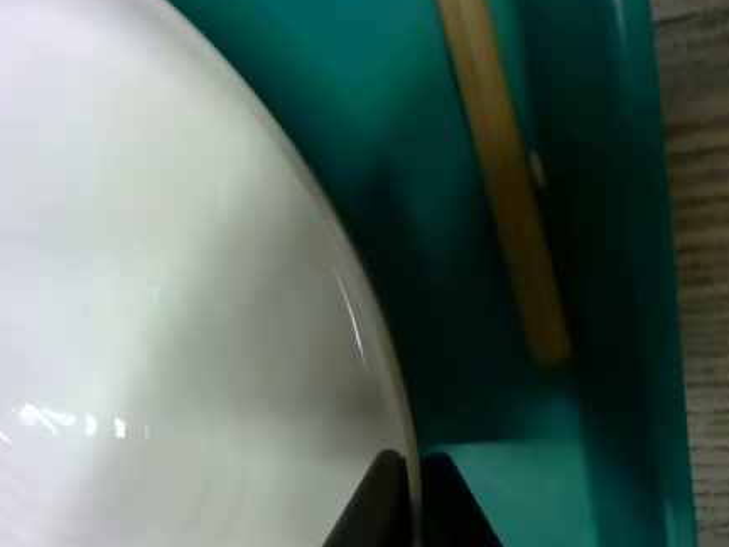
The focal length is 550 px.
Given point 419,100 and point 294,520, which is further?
point 294,520

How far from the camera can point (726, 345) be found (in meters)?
0.089

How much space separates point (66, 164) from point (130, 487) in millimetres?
70

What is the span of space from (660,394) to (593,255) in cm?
2.9

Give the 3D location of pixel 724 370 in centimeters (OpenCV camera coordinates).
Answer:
(6.4, 1.7, 9.1)

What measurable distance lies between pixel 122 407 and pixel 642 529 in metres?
0.108

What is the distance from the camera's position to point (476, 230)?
0.096 meters

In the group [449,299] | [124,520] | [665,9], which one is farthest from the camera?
[124,520]

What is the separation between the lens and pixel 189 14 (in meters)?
0.097

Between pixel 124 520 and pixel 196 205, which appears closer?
pixel 196 205

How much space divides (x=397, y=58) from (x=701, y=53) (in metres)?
0.047

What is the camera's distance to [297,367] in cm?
10.6

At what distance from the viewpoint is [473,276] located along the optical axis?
3.86 inches

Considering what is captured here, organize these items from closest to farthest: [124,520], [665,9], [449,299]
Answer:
1. [665,9]
2. [449,299]
3. [124,520]

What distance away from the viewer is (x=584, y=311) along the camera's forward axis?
0.093 metres

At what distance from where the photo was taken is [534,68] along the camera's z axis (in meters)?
0.085

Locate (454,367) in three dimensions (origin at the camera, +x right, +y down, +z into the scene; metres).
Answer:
(0.017, 0.018, 0.103)

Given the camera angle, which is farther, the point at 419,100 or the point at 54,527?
the point at 54,527

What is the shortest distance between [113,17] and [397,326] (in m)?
0.074

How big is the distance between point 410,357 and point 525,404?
24mm

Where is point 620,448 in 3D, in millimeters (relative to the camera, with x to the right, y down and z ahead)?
(48, 33, 97)

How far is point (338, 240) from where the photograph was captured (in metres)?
0.100

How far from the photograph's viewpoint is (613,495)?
3.92 inches
